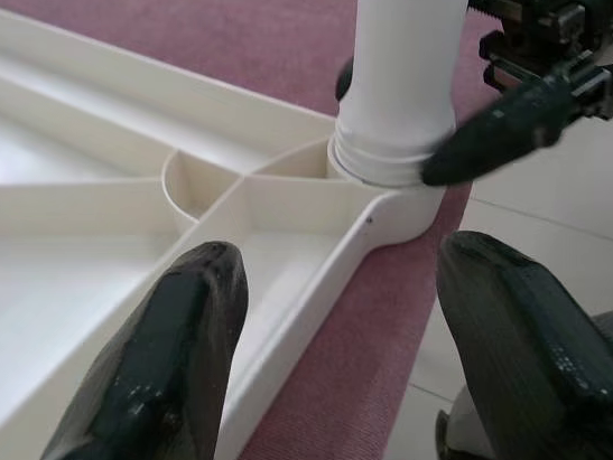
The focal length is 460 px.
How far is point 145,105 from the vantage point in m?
0.298

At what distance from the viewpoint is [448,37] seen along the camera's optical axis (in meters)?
0.169

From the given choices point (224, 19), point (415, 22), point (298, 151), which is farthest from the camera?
point (224, 19)

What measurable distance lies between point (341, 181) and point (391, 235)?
0.124 ft

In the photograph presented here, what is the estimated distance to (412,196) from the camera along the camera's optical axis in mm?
203

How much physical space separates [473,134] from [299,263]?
0.093m

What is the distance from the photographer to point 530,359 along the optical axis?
0.065m

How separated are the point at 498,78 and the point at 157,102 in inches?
8.01

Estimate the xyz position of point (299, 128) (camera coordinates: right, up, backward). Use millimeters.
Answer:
(-4, 55, -244)

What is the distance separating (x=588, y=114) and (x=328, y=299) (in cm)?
13.1

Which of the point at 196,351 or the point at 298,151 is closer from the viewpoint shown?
the point at 196,351

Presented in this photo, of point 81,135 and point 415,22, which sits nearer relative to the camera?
point 415,22

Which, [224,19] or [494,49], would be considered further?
[224,19]

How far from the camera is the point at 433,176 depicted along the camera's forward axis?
191 millimetres

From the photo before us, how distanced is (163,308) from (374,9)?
0.471ft

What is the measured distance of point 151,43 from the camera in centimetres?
38.6

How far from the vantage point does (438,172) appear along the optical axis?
0.189 metres

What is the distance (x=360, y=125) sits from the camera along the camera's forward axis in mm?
195

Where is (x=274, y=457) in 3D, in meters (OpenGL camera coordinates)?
(-0.012, -0.082, -0.167)

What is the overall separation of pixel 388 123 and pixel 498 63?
67 mm

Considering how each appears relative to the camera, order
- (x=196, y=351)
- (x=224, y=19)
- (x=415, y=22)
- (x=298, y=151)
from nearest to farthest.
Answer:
(x=196, y=351)
(x=415, y=22)
(x=298, y=151)
(x=224, y=19)

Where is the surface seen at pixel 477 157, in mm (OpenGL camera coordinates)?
(68, 29, -179)

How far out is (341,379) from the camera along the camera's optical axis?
0.613 feet
